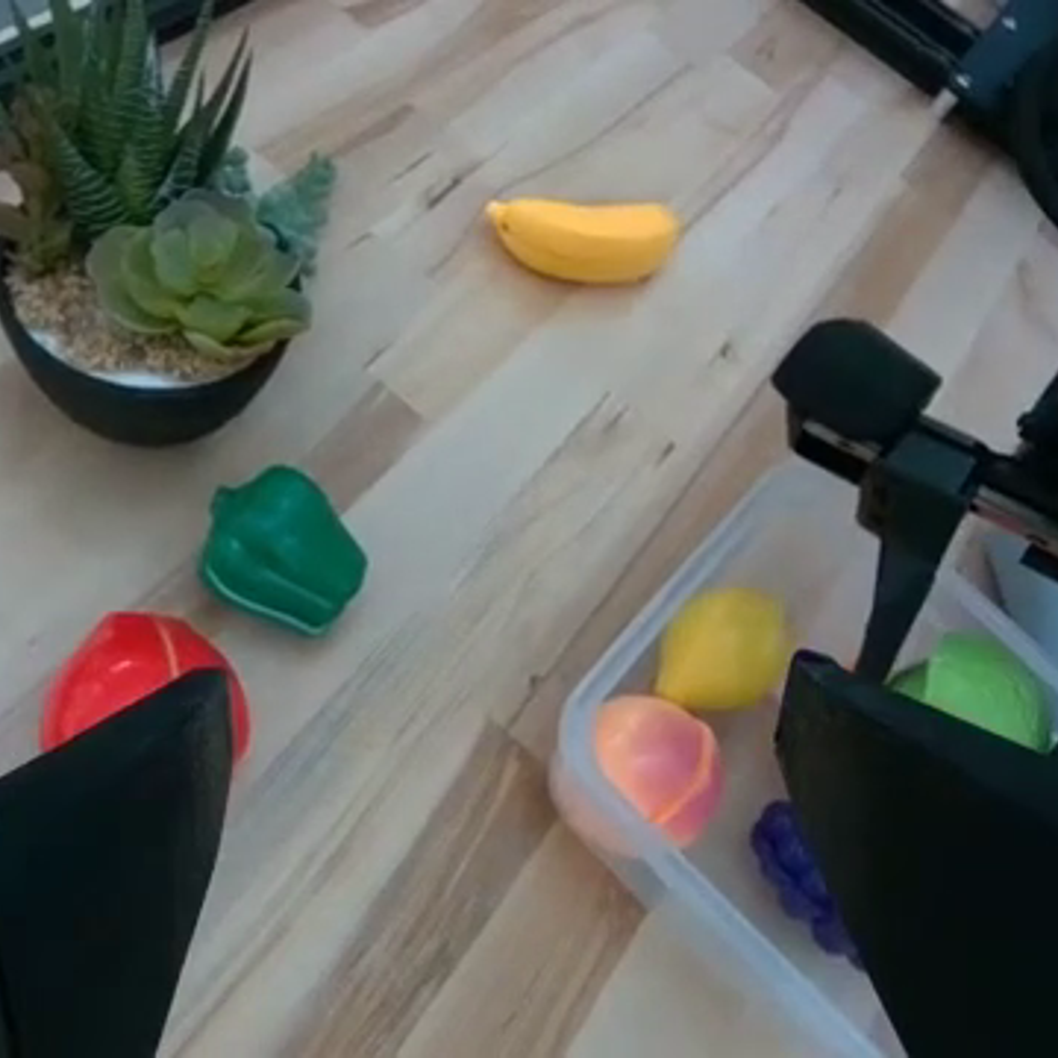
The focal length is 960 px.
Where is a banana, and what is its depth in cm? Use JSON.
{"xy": [589, 245], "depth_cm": 43.7}
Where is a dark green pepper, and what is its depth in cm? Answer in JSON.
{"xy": [280, 559], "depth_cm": 31.0}
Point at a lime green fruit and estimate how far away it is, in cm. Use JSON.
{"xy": [968, 680], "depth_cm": 28.0}
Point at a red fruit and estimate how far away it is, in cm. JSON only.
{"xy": [145, 648], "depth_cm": 27.8}
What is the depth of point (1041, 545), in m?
0.28
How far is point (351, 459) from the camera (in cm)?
37.9
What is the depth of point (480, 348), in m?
0.42
